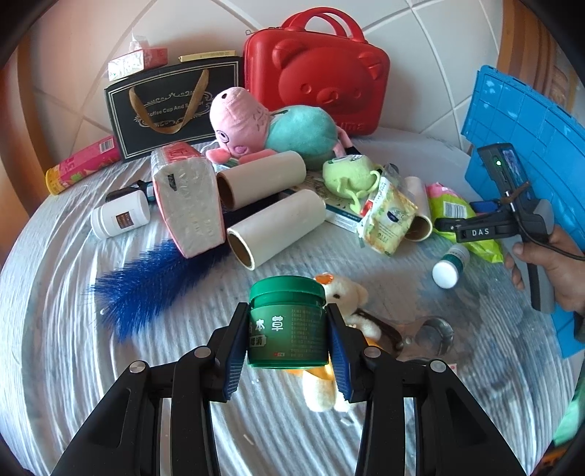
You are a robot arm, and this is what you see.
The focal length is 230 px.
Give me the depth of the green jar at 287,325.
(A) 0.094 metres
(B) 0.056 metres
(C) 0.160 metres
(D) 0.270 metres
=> (A) 0.094 metres
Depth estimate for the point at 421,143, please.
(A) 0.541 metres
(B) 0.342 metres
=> (A) 0.541 metres
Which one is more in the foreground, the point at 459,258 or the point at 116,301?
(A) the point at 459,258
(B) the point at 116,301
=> (B) the point at 116,301
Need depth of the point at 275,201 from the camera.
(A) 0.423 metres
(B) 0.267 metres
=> (B) 0.267 metres
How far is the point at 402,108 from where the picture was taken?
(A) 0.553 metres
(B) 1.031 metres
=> (A) 0.553 metres
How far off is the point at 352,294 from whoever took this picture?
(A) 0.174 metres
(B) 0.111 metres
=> (A) 0.174 metres
